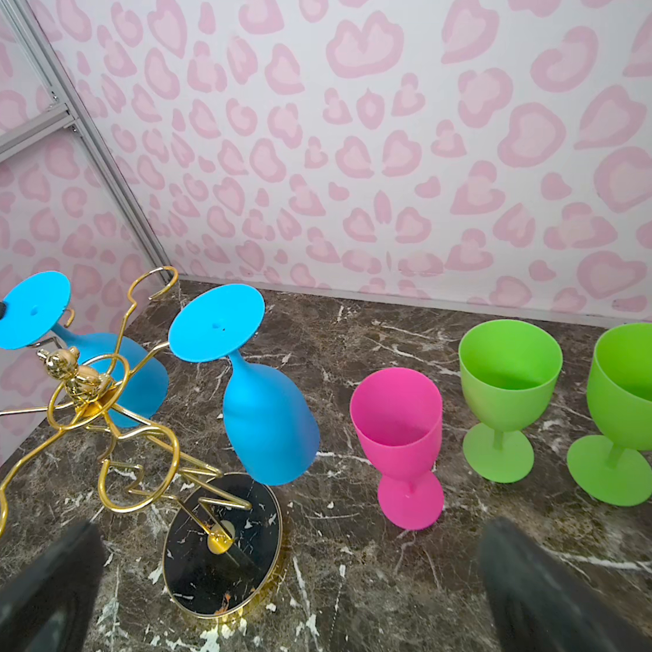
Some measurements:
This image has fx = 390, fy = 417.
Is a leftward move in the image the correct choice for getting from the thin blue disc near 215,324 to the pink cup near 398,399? No
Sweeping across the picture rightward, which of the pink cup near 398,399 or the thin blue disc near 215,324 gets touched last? The pink cup
